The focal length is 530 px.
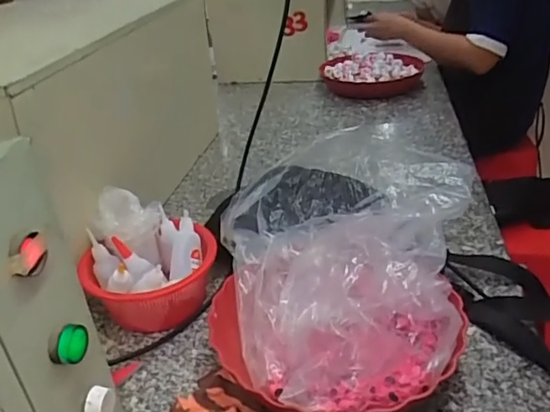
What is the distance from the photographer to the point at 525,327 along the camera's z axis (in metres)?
0.542

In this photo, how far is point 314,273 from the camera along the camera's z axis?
524 mm

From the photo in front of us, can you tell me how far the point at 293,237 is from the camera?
0.618 metres

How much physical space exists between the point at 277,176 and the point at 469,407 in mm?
329

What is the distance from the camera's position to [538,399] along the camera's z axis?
18.68 inches

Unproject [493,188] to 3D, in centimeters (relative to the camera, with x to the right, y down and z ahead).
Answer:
(48.1, -3.8, 115.8)

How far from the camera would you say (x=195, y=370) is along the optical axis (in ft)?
1.755

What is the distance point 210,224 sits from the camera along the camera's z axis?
0.650 metres

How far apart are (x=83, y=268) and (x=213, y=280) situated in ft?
0.518

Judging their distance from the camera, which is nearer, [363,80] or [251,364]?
[251,364]

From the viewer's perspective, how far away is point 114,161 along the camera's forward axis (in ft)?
4.769

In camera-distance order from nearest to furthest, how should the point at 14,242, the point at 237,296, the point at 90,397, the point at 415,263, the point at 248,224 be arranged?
the point at 14,242 < the point at 90,397 < the point at 415,263 < the point at 237,296 < the point at 248,224

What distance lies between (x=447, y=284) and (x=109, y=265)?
1.215ft

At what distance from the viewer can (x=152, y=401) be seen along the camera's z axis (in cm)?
50.5

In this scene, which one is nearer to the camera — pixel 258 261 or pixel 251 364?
pixel 251 364

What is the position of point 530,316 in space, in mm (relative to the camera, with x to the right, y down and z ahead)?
(265, 115, 547)

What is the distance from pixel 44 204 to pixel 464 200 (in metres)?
0.430

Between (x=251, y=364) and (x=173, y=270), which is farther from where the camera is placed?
(x=173, y=270)

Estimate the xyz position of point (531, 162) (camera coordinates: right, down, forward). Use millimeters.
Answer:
(752, -126, 1540)

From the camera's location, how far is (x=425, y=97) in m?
1.183

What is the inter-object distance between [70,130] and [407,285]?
107.7 centimetres

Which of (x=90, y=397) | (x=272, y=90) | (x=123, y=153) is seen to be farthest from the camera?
(x=123, y=153)

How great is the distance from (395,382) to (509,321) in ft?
0.540
